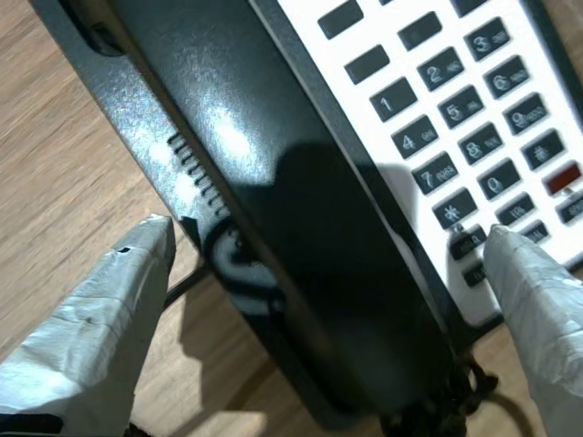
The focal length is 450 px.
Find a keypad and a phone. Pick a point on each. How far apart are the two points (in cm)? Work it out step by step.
Keypad: at (464, 105), depth ≈ 15.2 cm
Phone: at (353, 129), depth ≈ 15.2 cm
Offset in the image plane ≈ 3.9 cm
Depth offset = 15.2 - 15.2 = 0.0 cm
Straight-line distance = √(offset in the image plane² + depth offset²) = √(3.9² + 0.0²) = 3.9 cm
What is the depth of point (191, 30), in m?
0.120
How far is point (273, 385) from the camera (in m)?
0.204
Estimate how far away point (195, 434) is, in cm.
20.6
